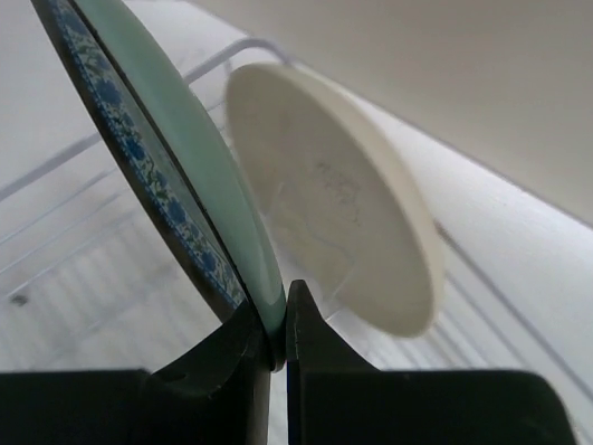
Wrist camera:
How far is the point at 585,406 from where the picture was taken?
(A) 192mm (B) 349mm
(B)
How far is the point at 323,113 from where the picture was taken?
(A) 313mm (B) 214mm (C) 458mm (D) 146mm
(B)
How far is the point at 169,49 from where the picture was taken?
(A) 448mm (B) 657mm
(A)
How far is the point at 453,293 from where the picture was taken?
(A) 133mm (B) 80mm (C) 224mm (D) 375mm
(D)
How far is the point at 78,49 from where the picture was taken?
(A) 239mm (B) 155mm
(B)
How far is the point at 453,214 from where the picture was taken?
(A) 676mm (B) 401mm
(B)
